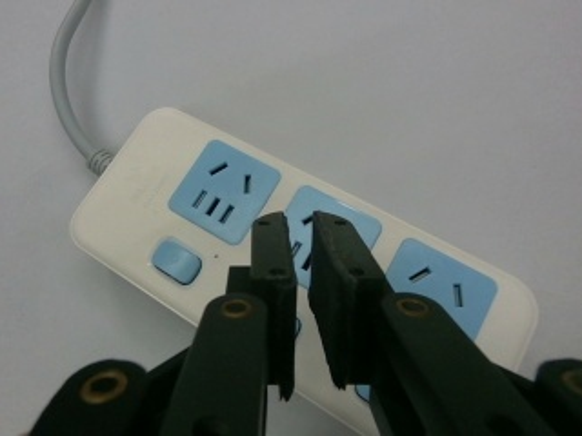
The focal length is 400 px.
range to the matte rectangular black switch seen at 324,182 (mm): No matte rectangular black switch in view.
